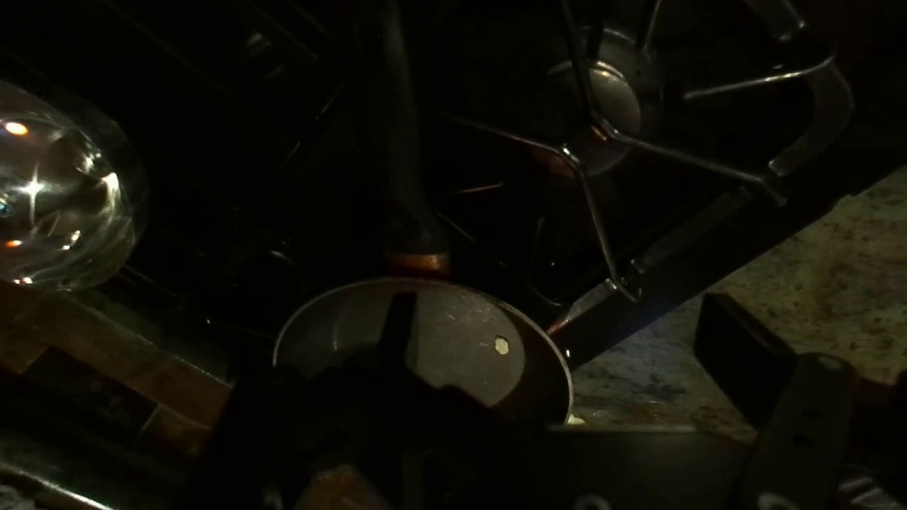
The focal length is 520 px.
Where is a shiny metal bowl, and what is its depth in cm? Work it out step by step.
Pixel: (64, 198)
Edges: (73, 97), (73, 287)
Size in pixels = 287 - 97 = 190 px
True size ≈ 10.6 cm
Distance = focal length × true size / size in pixels = 520 × 10.6 / 190 = 29.0 cm
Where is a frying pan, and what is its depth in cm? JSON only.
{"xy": [468, 336], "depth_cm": 36.5}
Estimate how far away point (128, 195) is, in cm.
27.0
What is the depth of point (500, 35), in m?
0.293
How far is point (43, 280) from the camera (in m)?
0.287
